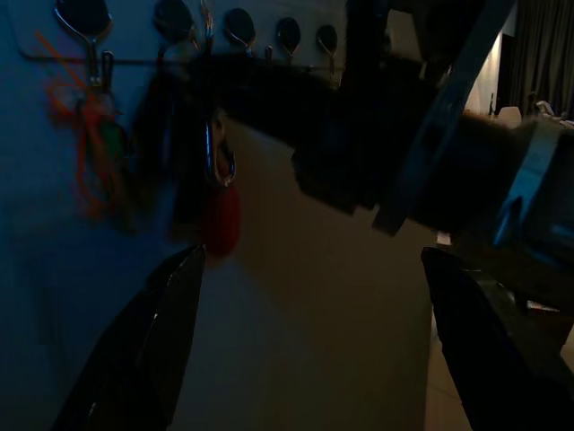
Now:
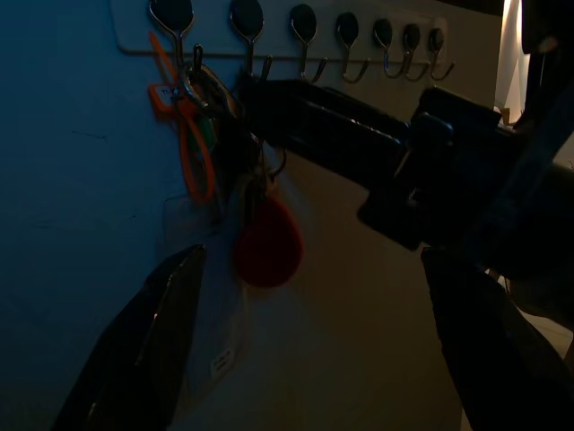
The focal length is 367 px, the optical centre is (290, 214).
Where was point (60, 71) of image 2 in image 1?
out of view
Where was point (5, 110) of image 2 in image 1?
out of view
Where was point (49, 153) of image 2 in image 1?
out of view
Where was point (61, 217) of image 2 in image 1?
out of view
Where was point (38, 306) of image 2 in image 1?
out of view
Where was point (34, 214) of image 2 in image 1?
out of view
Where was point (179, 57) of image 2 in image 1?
[95, 64]
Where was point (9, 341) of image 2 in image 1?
out of view
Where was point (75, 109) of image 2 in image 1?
out of view
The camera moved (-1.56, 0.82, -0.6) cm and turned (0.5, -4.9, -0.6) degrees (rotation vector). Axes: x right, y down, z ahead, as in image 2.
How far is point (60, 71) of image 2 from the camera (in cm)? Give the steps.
Same point in image 1: out of view, so can't triangulate
Depth ≈ 12.3 cm
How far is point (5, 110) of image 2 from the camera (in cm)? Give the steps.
Same point in image 1: out of view, so can't triangulate
Depth ≈ 11.6 cm
